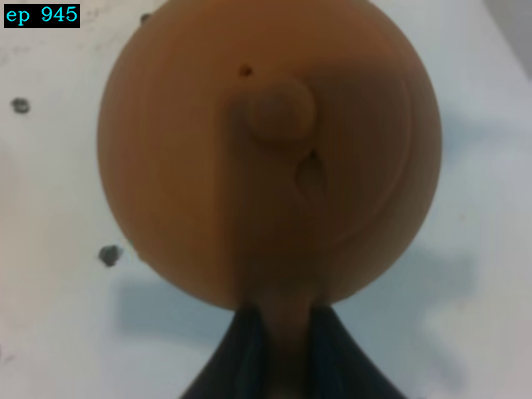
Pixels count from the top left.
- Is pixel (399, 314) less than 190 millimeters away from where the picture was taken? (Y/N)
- N
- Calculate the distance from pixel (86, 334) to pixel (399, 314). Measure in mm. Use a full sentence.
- The estimated distance from pixel (399, 314) to pixel (86, 334) is 163 millimeters.
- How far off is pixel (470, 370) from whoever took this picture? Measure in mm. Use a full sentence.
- Pixel (470, 370) has a depth from the camera of 294 millimeters.
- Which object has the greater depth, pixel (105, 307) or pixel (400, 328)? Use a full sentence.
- Between pixel (400, 328) and pixel (105, 307), the one that lies farther from the camera is pixel (400, 328).
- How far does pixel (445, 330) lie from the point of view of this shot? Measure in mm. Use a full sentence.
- The depth at pixel (445, 330) is 291 millimeters.
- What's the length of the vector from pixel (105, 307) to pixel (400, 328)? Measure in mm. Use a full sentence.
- Measured point to point, pixel (105, 307) and pixel (400, 328) are 157 millimeters apart.
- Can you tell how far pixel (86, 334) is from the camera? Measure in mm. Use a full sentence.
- The distance from the camera to pixel (86, 334) is 224 millimeters.
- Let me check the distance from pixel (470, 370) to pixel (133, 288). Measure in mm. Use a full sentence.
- The Euclidean distance from pixel (470, 370) to pixel (133, 288) measures 197 millimeters.
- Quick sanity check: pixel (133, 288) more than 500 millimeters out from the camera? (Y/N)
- N
